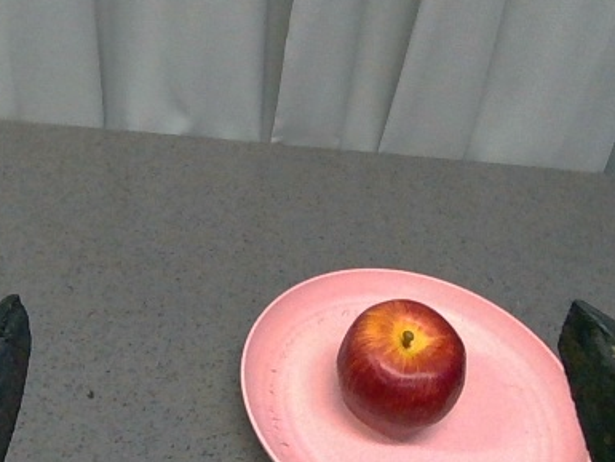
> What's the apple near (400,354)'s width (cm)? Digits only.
7.4
